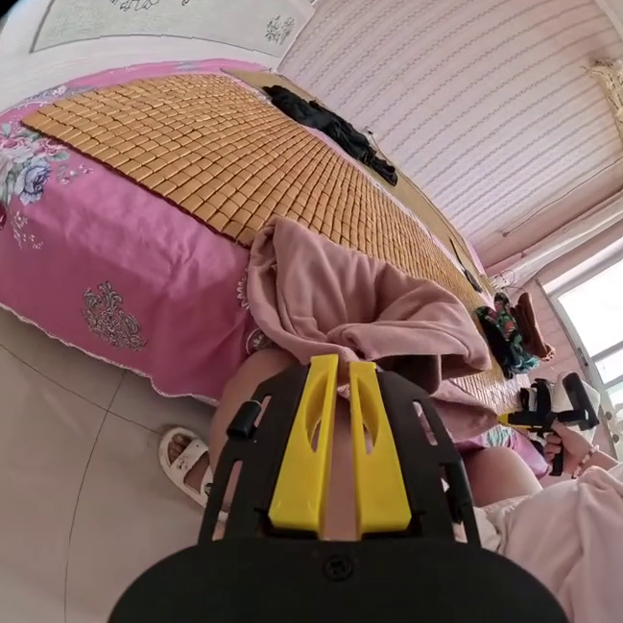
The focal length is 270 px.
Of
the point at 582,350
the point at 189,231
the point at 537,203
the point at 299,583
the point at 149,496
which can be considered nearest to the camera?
the point at 299,583

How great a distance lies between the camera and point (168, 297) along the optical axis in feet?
0.959

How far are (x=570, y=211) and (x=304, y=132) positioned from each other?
2.402 meters

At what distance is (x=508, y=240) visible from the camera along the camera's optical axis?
1986mm

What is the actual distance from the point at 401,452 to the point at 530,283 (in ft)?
8.655

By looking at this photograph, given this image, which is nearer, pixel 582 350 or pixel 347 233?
pixel 347 233

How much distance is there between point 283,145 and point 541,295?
7.516 ft

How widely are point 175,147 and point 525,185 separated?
7.847ft

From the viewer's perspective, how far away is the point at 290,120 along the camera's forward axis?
84.2 centimetres

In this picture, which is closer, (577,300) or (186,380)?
(186,380)

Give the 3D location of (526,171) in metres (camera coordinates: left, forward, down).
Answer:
(-1.600, 1.545, -1.188)

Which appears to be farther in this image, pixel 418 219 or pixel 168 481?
pixel 418 219

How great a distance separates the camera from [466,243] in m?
1.909

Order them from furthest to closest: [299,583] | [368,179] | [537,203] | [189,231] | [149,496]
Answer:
[537,203], [368,179], [149,496], [189,231], [299,583]

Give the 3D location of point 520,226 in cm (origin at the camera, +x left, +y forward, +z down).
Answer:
(-177.3, 186.2, -82.9)

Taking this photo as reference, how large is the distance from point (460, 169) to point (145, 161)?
210.9 cm

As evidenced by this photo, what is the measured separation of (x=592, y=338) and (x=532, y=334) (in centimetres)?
145.6

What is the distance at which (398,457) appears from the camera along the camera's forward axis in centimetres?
6.8

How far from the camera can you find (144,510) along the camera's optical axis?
418mm

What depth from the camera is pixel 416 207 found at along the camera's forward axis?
1.302 metres

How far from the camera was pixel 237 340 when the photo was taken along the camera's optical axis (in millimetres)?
323

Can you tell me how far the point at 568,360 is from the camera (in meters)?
1.322

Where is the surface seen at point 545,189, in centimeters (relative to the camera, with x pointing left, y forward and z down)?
(-184.0, 157.4, -110.7)
